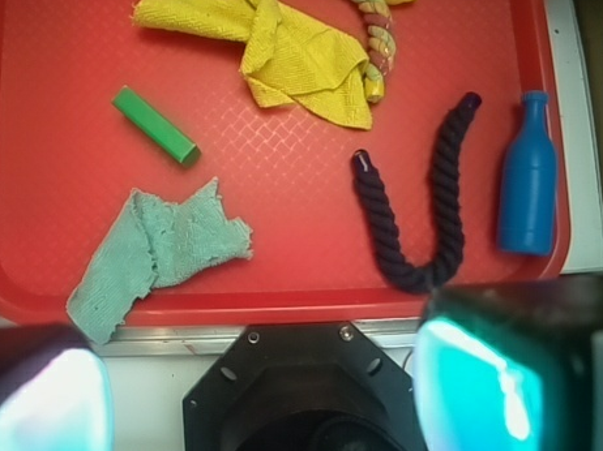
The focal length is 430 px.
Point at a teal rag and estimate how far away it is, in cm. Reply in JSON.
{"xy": [163, 253], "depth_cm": 27.8}
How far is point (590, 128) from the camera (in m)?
0.306
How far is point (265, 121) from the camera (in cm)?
29.7
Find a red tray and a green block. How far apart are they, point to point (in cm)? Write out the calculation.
Red tray: at (13, 38), depth ≈ 29.7 cm
Green block: at (155, 127), depth ≈ 27.8 cm
Offset in the image plane ≈ 12.9 cm
Depth offset = 29.7 − 27.8 = 1.9 cm
Straight-line distance = √(offset in the image plane² + depth offset²) = √(12.9² + 1.9²) = 13.0 cm
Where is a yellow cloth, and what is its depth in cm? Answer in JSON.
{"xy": [273, 43], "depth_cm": 26.8}
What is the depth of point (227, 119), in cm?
29.6
